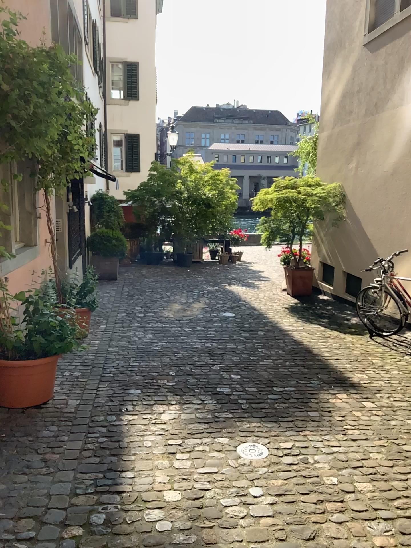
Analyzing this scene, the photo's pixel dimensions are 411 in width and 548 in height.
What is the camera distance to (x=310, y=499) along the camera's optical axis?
2291 millimetres

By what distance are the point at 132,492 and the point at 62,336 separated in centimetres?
152

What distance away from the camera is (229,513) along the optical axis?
7.03 feet

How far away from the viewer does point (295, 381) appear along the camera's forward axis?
4.03m

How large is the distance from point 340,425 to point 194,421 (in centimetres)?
99

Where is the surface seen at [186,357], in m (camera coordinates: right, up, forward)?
(-0.20, -0.85, 4.58)

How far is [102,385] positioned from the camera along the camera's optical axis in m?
3.74

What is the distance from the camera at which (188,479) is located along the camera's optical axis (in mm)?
2406

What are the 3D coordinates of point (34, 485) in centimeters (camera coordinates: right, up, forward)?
(-87, -108, 233)

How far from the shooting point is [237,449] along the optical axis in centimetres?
274

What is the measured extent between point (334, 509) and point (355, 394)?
5.51 ft

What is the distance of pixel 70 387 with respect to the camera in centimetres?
368

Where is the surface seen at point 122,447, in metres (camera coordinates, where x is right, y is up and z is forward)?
(-0.50, -1.04, 2.73)

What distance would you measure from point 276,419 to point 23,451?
1638mm

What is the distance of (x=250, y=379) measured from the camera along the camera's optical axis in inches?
159

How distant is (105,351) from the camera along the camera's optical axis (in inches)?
184
